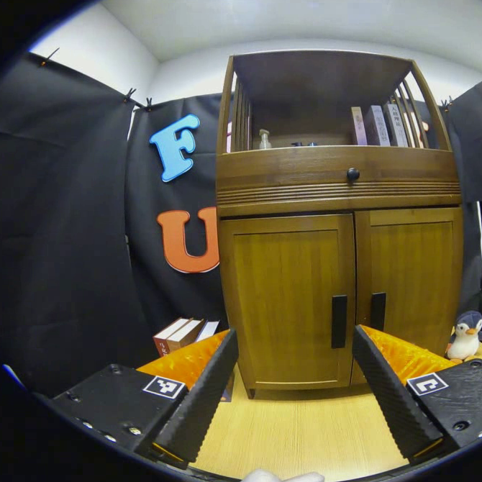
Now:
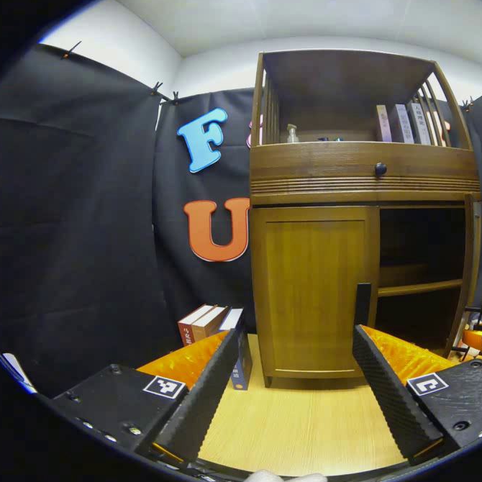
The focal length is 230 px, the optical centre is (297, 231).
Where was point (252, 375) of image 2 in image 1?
[234, 387]
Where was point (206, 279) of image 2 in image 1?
[182, 291]
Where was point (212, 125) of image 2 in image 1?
[184, 132]
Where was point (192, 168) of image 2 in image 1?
[164, 177]
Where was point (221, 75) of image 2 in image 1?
[196, 79]
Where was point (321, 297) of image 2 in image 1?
[296, 310]
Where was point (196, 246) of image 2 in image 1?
[171, 257]
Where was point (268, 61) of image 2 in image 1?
[239, 64]
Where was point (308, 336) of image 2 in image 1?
[285, 349]
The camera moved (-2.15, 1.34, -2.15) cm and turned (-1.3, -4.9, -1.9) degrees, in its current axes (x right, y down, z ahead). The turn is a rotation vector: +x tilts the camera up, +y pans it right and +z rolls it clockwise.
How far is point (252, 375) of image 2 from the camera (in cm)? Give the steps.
Same point in image 1: (234, 387)
Lens distortion: too large to triangulate
Depth ≈ 55.7 cm
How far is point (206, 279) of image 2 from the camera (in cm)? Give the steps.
Same point in image 1: (182, 291)
Lens distortion: too large to triangulate
Depth ≈ 92.0 cm
